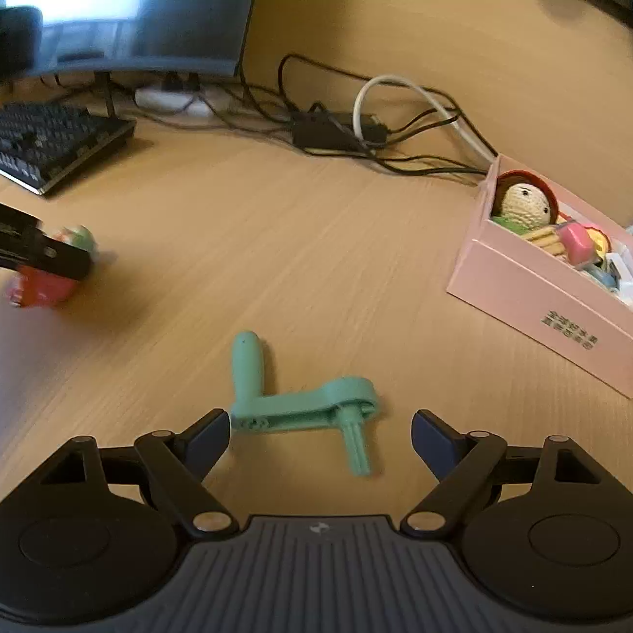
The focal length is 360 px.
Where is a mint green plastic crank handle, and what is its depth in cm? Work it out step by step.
Position in the image: (247, 348)
Edges: (232, 366), (263, 366)
Size in pixels = 263 - 232 = 31 px
Real size ~ 1.6 cm
Distance from the camera = focal length * real size / size in pixels = 360 * 1.6 / 31 = 18.6 cm
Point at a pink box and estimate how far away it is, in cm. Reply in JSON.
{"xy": [504, 275], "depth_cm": 22.8}
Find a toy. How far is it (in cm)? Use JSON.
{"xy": [347, 400], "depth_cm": 16.3}
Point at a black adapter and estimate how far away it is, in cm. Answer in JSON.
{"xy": [315, 130], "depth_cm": 37.2}
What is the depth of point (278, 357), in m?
0.20
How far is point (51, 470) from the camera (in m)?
0.06
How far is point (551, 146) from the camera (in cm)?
32.5
